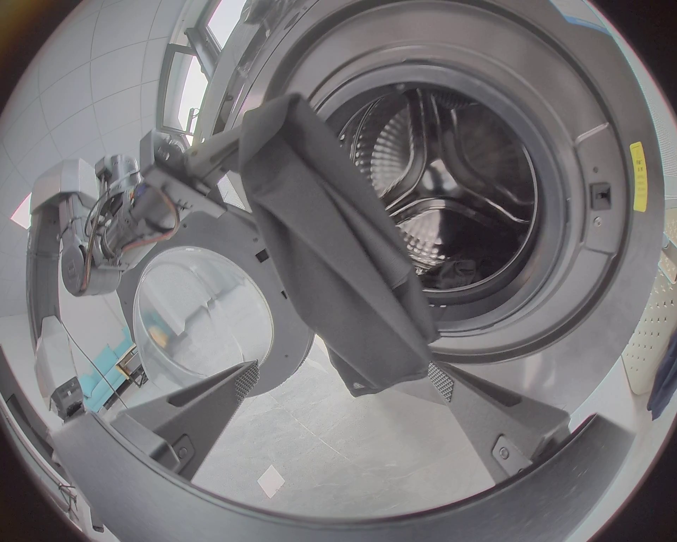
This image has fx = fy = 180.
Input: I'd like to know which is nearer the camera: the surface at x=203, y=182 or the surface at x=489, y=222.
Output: The surface at x=203, y=182 is nearer the lens.
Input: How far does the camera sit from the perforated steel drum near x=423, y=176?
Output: Depth: 14.4 inches.
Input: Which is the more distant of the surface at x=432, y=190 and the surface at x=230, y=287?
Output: The surface at x=432, y=190 is more distant.
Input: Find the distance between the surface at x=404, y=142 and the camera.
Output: I'd say 13.9 inches.
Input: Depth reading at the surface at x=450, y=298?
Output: It's roughly 10.4 inches from the lens.
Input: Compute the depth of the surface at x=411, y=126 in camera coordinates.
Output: It's 12.8 inches away.
